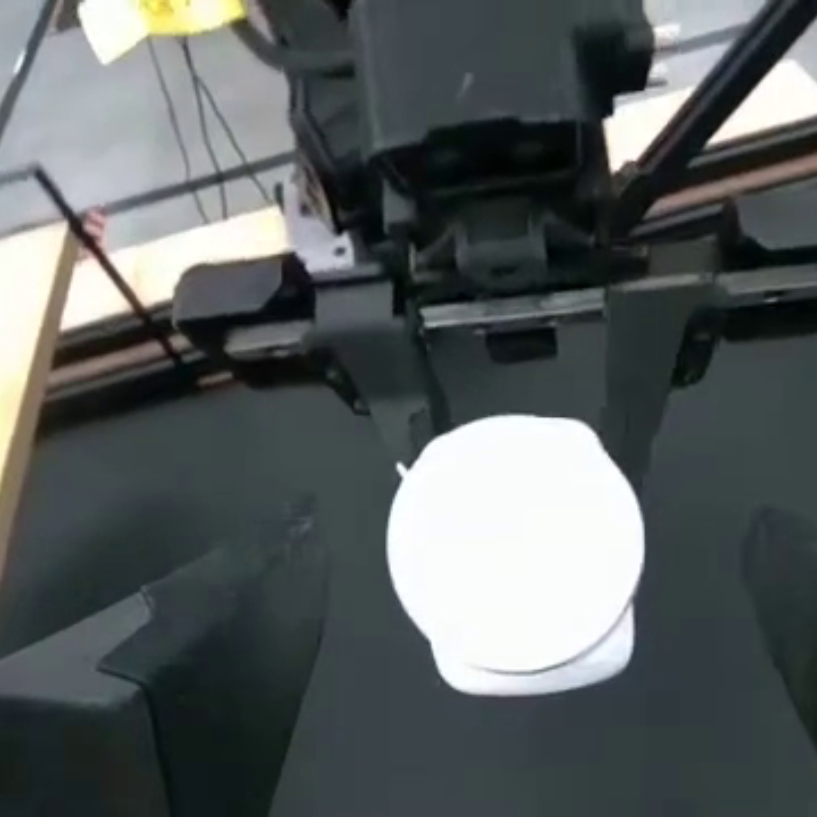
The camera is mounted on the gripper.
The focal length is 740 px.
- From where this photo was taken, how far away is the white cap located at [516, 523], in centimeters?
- Roughly 11.1 cm.
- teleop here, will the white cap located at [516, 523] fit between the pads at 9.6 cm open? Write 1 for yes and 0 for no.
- 1
